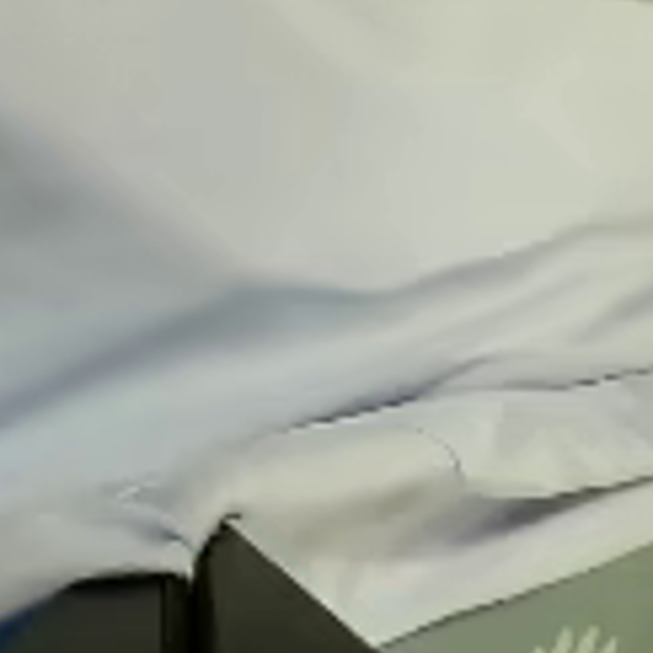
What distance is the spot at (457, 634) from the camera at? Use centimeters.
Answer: 43.5cm, roughly.
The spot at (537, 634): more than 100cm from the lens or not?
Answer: no
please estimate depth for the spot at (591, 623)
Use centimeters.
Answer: That's 50.9cm.
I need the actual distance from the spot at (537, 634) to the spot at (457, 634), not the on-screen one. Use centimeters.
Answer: ~5.5cm
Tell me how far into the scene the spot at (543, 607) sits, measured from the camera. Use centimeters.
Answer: About 47.5cm.
